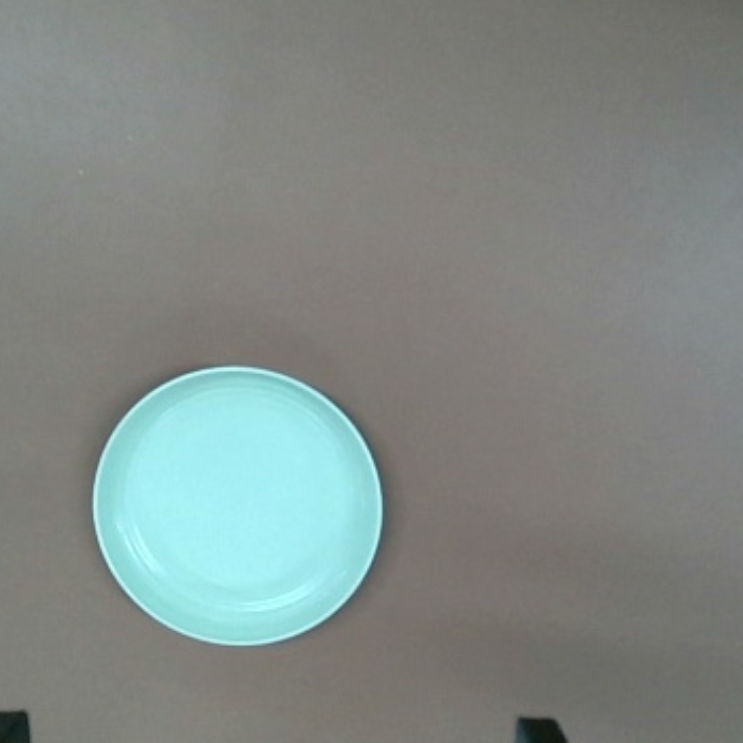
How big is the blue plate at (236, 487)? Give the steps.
Physical span ≈ 19.9 cm
Opposite edges: (94, 506), (381, 506)
Span in pixels = 381 - 94 = 287 px
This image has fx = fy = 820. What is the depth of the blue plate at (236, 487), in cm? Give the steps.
Depth = focal length * physical span / span in pixels = 820 * 19.9 / 287 = 56.9 cm
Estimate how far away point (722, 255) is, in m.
0.551
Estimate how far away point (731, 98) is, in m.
0.532
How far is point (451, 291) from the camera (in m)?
0.558
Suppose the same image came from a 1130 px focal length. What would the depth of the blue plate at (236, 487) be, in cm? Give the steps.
Depth = focal length * physical span / span in pixels = 1130 * 19.9 / 287 = 78.4 cm
